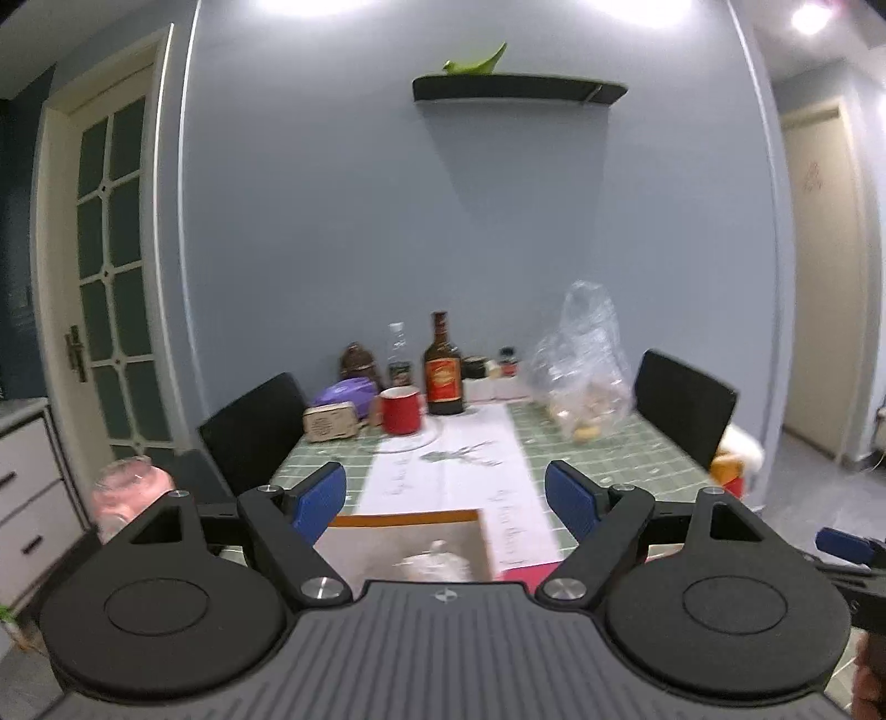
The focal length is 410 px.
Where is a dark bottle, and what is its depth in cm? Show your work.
Pixel: (441, 358)
Edges: (423, 364), (460, 362)
Apparent span = sqrt((460 - 423)^2 + (364 - 362)^2) = 37 px
True span: about 8.9 cm
Distance = focal length * true span / apparent span = 410 * 8.9 / 37 = 98.6 cm
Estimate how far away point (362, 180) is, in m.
1.048
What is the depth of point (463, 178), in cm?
105.5
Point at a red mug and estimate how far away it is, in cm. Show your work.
Pixel: (401, 418)
Edges: (381, 411), (419, 409)
Apparent span = sqrt((419 - 381)^2 + (411 - 409)^2) = 38 px
True span: about 8.4 cm
Distance = focal length * true span / apparent span = 410 * 8.4 / 38 = 90.6 cm
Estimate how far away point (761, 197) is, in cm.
105.9
